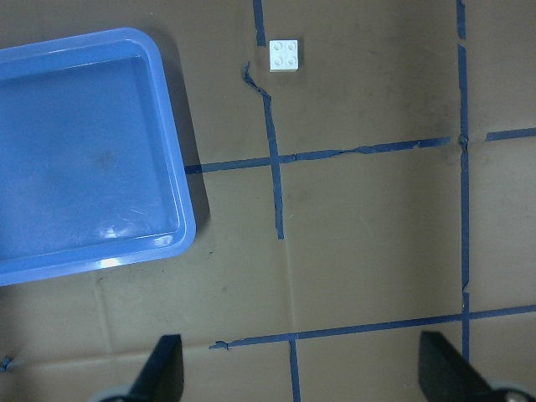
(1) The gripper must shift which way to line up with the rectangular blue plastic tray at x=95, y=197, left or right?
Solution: left
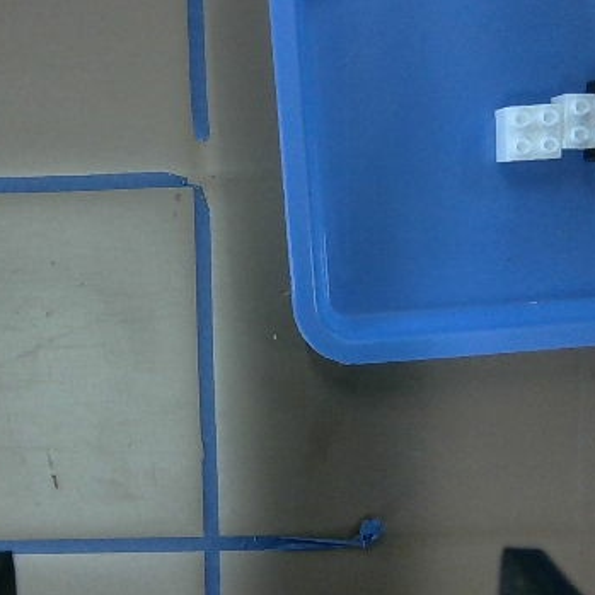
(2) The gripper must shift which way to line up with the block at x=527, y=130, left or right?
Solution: right
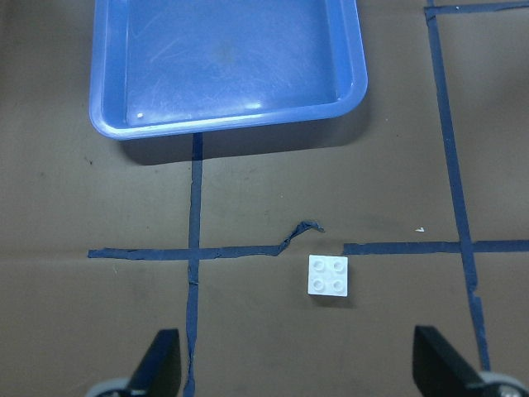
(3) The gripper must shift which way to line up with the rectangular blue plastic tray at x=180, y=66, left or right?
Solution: left
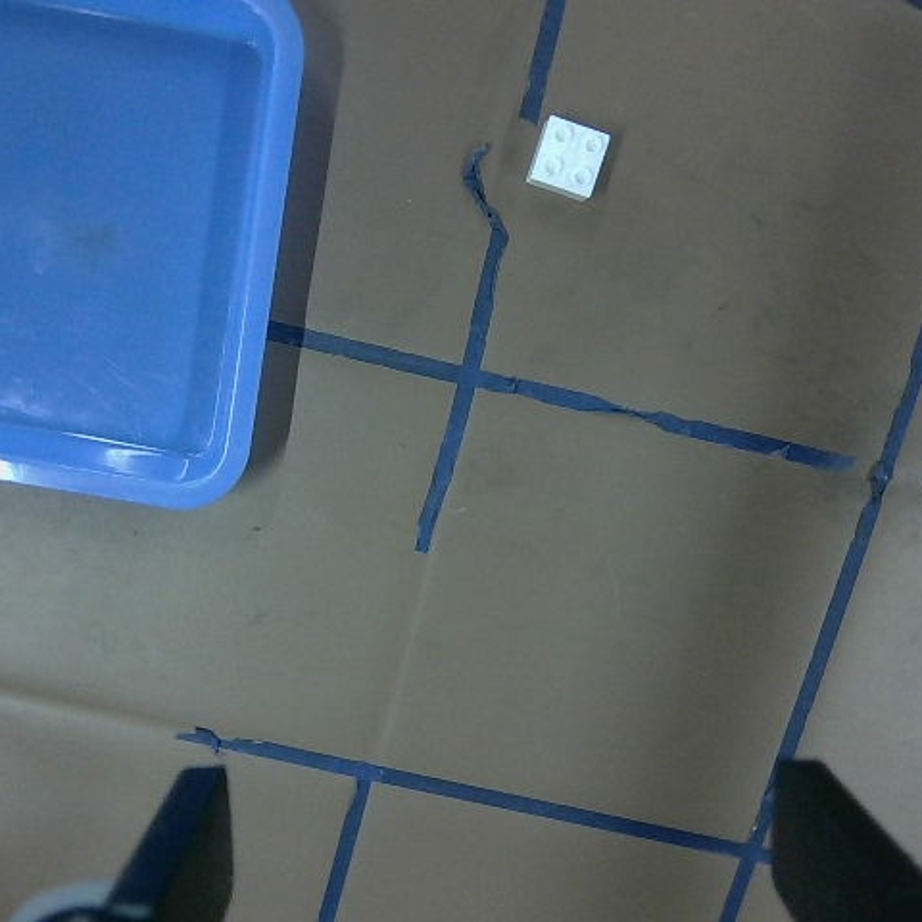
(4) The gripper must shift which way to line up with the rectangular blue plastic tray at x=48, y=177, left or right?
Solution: left
